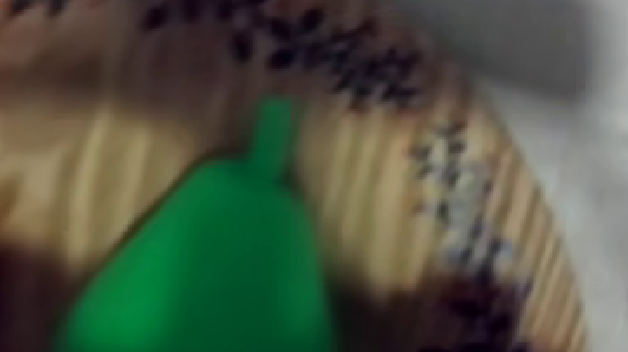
Which one is closer up, the pear at pixel (x=196, y=351) or the board at pixel (x=143, y=87)?
[a] the pear [b] the board
a
Which one is closer up, the spot at pixel (x=233, y=302) or the spot at pixel (x=420, y=262)?
[a] the spot at pixel (x=233, y=302) [b] the spot at pixel (x=420, y=262)
a
Which one is closer up, the spot at pixel (x=259, y=304) or the spot at pixel (x=552, y=304)?
[a] the spot at pixel (x=552, y=304) [b] the spot at pixel (x=259, y=304)
b
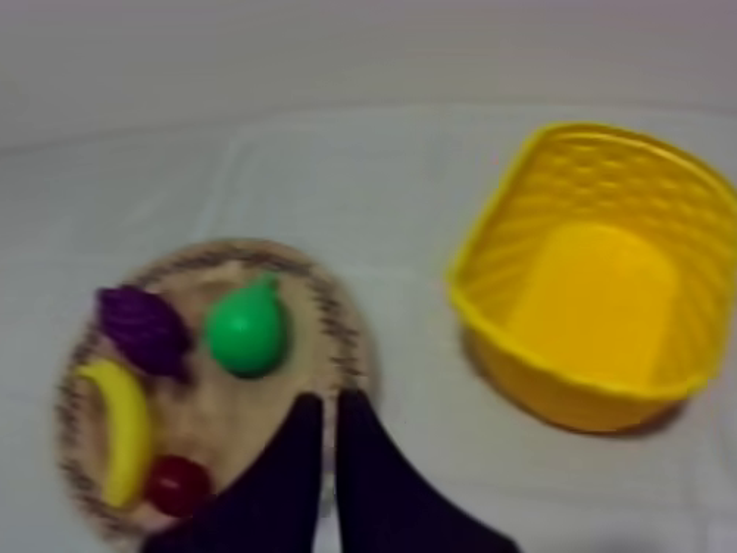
Which one is closer up, the spot at pixel (x=595, y=111) or the pear at pixel (x=243, y=331)?
[a] the spot at pixel (x=595, y=111) [b] the pear at pixel (x=243, y=331)
b
Which one is closer up, the spot at pixel (x=484, y=427) or the spot at pixel (x=325, y=122)?
[a] the spot at pixel (x=484, y=427) [b] the spot at pixel (x=325, y=122)
a
Which one is closer up, the spot at pixel (x=575, y=333) or the spot at pixel (x=247, y=113)?
[a] the spot at pixel (x=247, y=113) [b] the spot at pixel (x=575, y=333)
b
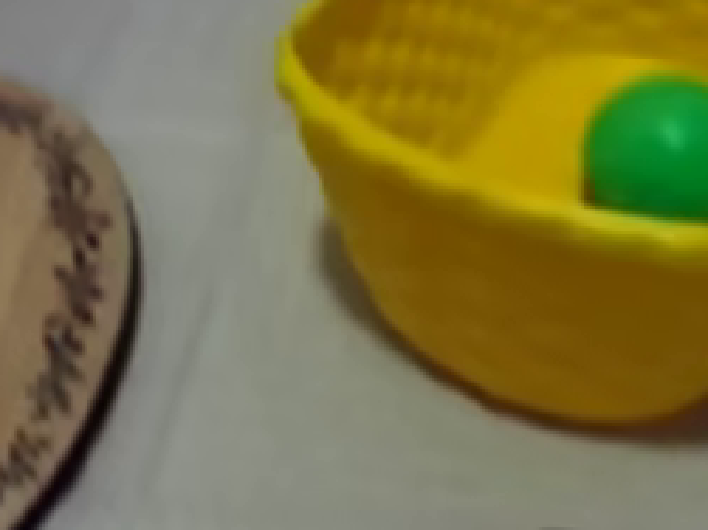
Which one is closer up, the spot at pixel (x=117, y=370) or the basket at pixel (x=523, y=297)?
[a] the basket at pixel (x=523, y=297) [b] the spot at pixel (x=117, y=370)
a
Which one is closer up, the spot at pixel (x=238, y=331) or the spot at pixel (x=483, y=319)?
[a] the spot at pixel (x=238, y=331) [b] the spot at pixel (x=483, y=319)
b
Which one is closer up, the pear at pixel (x=669, y=150) or the spot at pixel (x=619, y=57)?
[a] the pear at pixel (x=669, y=150) [b] the spot at pixel (x=619, y=57)
a
